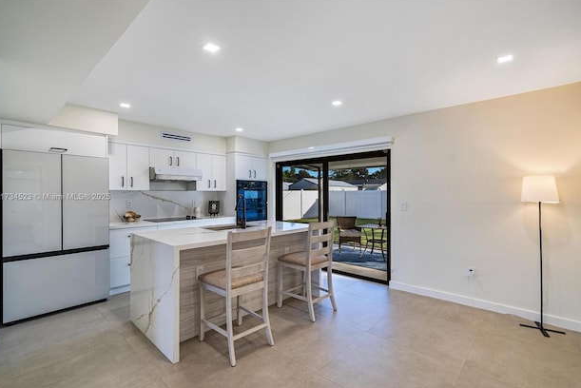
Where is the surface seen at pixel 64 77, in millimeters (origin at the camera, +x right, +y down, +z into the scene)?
(-1758, -904, 2215)

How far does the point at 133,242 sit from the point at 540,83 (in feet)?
14.2

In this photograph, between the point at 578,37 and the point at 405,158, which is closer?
the point at 578,37

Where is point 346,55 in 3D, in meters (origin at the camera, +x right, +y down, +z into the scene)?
(0.45, -1.11, 2.26)

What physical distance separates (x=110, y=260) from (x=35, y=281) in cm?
78

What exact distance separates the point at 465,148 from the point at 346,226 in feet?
7.58

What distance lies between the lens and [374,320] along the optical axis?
298 centimetres

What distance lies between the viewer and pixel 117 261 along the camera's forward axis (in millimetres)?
3800

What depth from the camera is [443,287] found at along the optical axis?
357 cm

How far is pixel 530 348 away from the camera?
2.42m

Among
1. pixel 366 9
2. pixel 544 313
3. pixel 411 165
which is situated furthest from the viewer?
pixel 411 165

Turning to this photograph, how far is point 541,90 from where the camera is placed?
9.60 feet

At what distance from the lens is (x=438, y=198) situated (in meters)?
3.62

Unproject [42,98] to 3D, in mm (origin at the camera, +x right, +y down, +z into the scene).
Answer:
(-2243, -863, 2577)

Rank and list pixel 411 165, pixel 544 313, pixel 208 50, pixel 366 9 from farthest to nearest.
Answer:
1. pixel 411 165
2. pixel 544 313
3. pixel 208 50
4. pixel 366 9

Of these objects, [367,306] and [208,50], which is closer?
[208,50]

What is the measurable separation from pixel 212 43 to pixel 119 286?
3.41 metres

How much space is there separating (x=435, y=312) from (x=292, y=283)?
5.55ft

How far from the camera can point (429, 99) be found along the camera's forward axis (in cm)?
324

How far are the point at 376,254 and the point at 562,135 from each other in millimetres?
3154

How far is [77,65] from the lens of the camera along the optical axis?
2.04 metres

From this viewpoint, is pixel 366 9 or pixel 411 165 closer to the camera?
pixel 366 9

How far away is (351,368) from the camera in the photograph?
7.00ft
